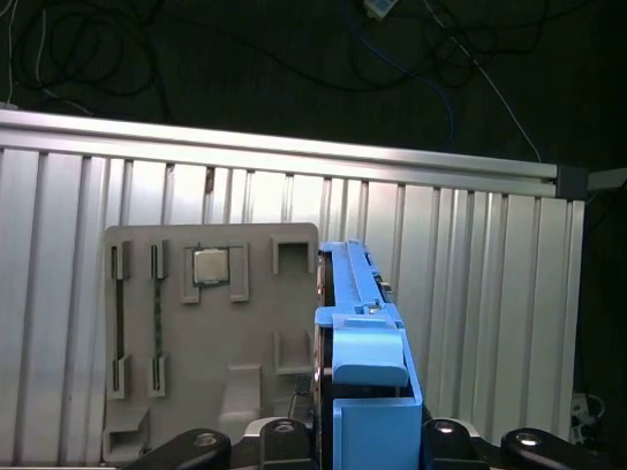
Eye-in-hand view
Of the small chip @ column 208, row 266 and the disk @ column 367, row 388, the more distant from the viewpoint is the small chip.
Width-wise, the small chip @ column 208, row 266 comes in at 3 centimeters.
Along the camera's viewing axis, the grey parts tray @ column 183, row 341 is 45 centimeters out.
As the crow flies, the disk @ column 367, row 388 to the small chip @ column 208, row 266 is 36 centimeters.
